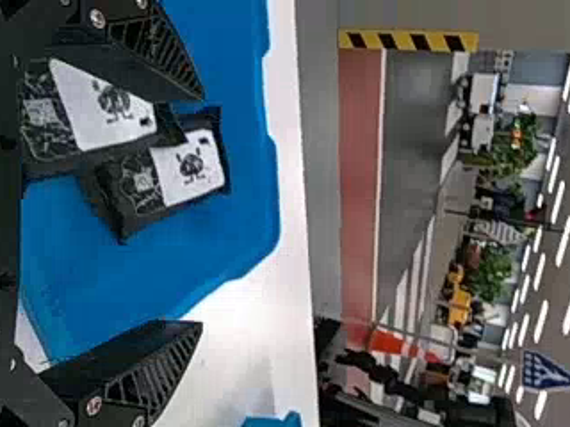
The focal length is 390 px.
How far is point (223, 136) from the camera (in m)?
0.38
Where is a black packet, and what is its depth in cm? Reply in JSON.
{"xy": [125, 185], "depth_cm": 29.7}
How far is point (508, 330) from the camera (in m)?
12.52
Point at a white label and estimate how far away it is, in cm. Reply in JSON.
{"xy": [187, 162], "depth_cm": 33.7}
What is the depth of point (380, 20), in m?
2.17
